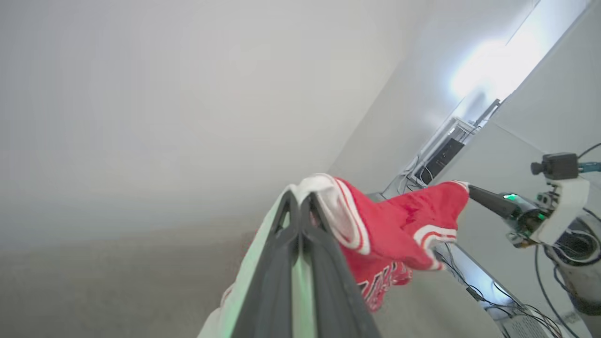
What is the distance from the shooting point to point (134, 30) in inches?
9.62

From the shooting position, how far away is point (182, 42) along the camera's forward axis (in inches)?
10.88

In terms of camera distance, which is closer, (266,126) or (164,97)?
(164,97)

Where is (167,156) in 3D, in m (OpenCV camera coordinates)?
(-0.202, -0.009, 0.353)

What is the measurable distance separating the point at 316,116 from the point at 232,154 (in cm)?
18.3

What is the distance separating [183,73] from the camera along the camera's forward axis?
0.30 m

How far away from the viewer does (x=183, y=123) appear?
0.34 meters

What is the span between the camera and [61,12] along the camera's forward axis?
0.672ft

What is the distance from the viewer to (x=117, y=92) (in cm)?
27.1

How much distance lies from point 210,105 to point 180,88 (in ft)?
0.15

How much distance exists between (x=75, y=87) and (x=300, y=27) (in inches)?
11.56

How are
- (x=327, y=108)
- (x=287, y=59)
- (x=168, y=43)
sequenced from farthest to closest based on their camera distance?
(x=327, y=108) > (x=287, y=59) > (x=168, y=43)

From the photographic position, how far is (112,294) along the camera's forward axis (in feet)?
0.77

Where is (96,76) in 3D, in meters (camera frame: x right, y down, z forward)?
(-0.226, -0.096, 0.251)

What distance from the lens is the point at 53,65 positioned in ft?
0.74

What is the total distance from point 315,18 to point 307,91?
0.12 meters

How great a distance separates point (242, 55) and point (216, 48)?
0.04 metres

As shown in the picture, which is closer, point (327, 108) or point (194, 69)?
point (194, 69)

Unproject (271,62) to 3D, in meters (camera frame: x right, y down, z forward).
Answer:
(-0.042, -0.153, 0.353)

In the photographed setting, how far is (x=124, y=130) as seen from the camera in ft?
0.98

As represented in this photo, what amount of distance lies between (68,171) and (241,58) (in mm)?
274

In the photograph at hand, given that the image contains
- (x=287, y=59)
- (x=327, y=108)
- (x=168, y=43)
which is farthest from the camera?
(x=327, y=108)

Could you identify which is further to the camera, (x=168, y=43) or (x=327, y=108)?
(x=327, y=108)
